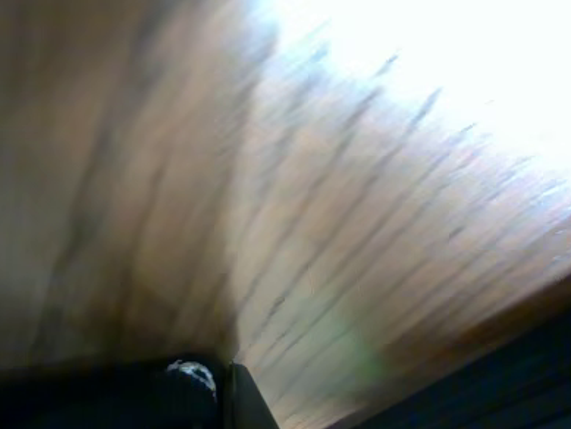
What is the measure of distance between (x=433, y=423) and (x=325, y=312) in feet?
0.27

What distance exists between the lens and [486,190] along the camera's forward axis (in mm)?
69

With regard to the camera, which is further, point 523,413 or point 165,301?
point 523,413

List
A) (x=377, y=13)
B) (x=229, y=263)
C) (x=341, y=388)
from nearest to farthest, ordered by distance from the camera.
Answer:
1. (x=377, y=13)
2. (x=229, y=263)
3. (x=341, y=388)

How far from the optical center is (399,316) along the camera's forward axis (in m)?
0.10

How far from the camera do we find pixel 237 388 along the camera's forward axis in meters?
0.08

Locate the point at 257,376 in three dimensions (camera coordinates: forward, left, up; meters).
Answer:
(0.107, 0.006, -0.037)

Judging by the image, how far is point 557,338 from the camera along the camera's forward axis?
125 millimetres

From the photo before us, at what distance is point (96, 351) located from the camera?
0.08m

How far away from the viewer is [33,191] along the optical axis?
0.147ft

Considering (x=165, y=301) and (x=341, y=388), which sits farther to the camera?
(x=341, y=388)

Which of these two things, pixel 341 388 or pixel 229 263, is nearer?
pixel 229 263

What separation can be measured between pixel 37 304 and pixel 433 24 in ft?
0.19

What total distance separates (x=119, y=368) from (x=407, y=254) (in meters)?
0.05

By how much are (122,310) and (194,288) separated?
0.037 feet

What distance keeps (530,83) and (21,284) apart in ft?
0.21

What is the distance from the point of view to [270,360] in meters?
0.10

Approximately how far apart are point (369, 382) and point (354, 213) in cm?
8.4

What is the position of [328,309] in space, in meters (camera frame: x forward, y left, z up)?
(0.087, -0.007, -0.017)

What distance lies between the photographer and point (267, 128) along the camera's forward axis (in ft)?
0.16

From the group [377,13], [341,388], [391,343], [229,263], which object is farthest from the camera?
[341,388]

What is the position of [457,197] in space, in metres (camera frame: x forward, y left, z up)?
(0.069, -0.023, 0.002)

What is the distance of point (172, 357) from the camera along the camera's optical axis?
8.6cm
